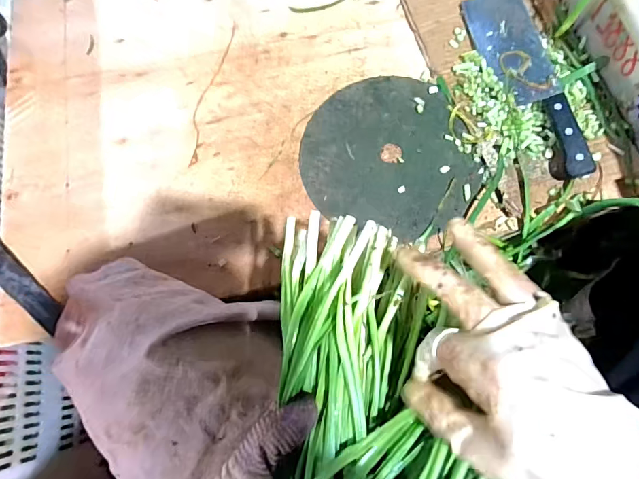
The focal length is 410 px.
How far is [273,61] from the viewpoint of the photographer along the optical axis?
513 mm

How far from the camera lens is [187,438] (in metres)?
0.318

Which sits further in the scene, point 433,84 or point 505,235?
point 433,84

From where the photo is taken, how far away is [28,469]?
1.592 feet

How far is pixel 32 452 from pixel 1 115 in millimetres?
388

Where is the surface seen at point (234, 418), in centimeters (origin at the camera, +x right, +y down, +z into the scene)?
(-6.4, 13.9, 33.6)

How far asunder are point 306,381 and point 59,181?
397 millimetres

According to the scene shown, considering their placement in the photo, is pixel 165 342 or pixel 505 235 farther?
pixel 505 235

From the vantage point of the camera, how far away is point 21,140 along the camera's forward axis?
51.1cm

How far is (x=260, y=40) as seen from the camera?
0.522m

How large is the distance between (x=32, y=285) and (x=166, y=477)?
0.874ft

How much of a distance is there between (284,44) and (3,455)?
0.543 metres

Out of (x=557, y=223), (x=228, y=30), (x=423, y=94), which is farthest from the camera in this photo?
(x=228, y=30)

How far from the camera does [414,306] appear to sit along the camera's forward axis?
301 mm

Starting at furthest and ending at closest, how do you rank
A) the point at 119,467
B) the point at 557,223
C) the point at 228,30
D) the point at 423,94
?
the point at 228,30
the point at 423,94
the point at 557,223
the point at 119,467

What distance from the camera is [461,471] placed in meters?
0.235

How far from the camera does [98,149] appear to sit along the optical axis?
507 millimetres

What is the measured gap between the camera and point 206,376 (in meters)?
0.337

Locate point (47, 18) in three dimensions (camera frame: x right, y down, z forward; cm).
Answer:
(-34.8, -29.0, 55.4)

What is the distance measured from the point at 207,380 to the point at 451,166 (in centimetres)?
32.8

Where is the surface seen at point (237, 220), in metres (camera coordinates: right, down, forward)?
(-0.089, -0.023, 0.468)

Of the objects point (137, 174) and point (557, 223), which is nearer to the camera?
point (557, 223)

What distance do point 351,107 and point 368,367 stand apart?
12.71 inches
